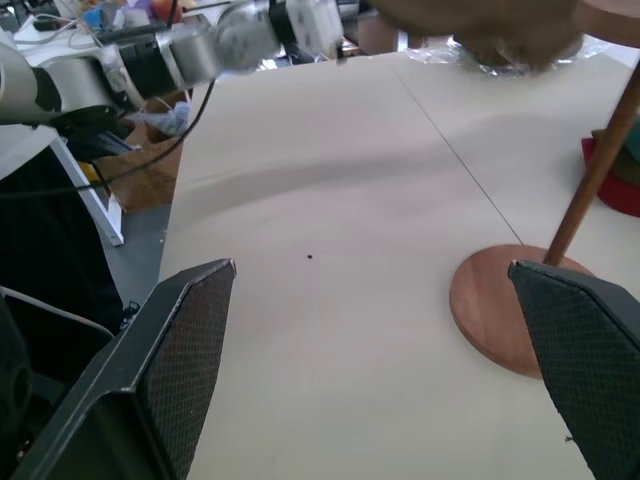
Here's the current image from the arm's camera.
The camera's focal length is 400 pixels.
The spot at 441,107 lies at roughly 25.3 inches from the camera.
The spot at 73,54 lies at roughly 14.7 inches from the camera.
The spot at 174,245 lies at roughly 18.3 inches from the camera.
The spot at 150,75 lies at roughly 15.4 inches from the camera.
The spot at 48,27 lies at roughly 43.5 inches from the camera.
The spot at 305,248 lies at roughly 17.3 inches from the camera.
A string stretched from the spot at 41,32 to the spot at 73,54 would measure 38.4 inches.
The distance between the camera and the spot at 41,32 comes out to 42.8 inches.
